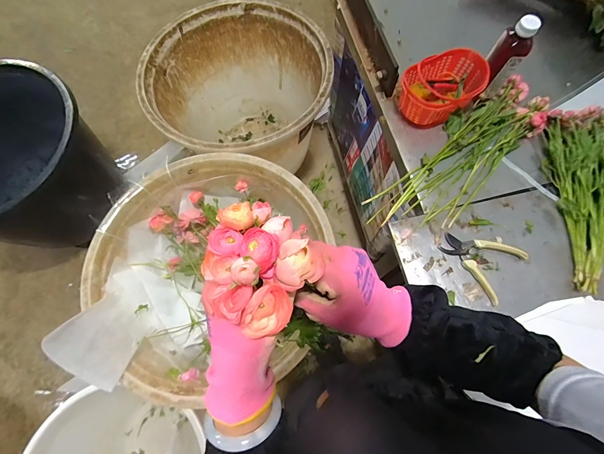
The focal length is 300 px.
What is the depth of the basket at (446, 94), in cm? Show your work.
Edge pixels: (401, 115), (482, 55)
Real size across the view ≈ 25.3 cm
Size in the image = sqrt((482 - 401)^2 + (115 - 55)^2) = 101 px
Depth = focal length * real size / size in the image = 300 * 25.3 / 101 = 75.1 cm
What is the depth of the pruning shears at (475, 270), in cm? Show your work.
Edge pixels: (437, 247), (528, 258)
Real size across the view ≈ 19.5 cm
Size in the image = sqrt((528 - 437)^2 + (258 - 247)^2) = 92 px
Depth = focal length * real size / size in the image = 300 * 19.5 / 92 = 63.6 cm
